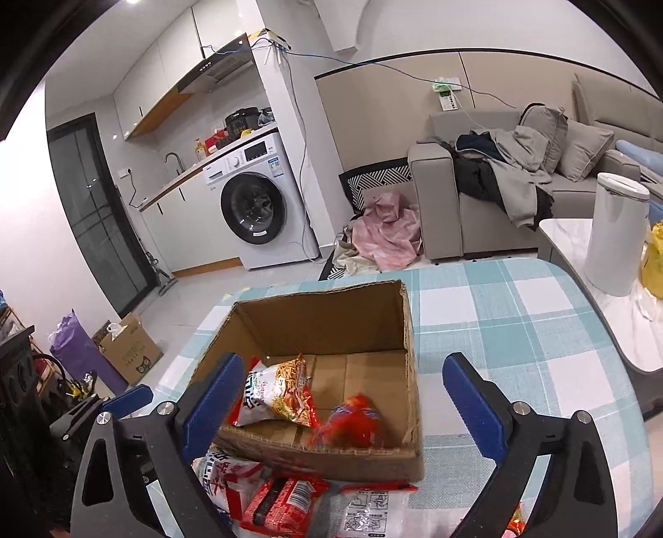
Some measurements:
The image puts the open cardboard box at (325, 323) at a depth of 270 mm.
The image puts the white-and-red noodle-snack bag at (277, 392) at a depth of 217 mm.
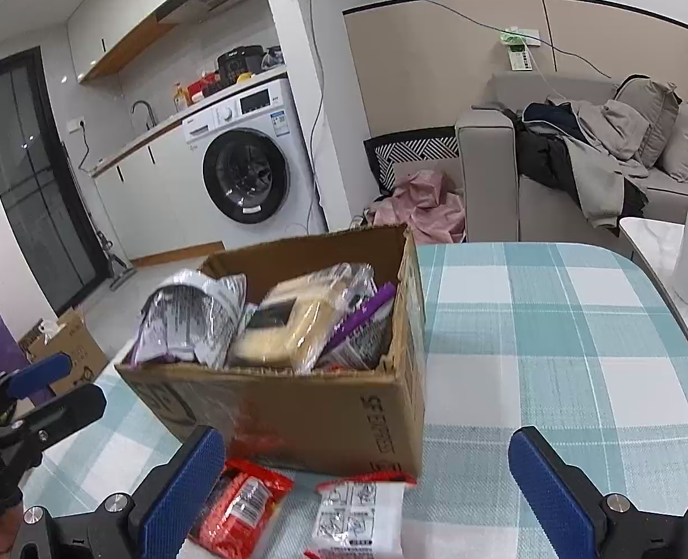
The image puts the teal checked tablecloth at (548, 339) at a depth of 257 mm.
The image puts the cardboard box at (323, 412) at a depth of 158 mm.
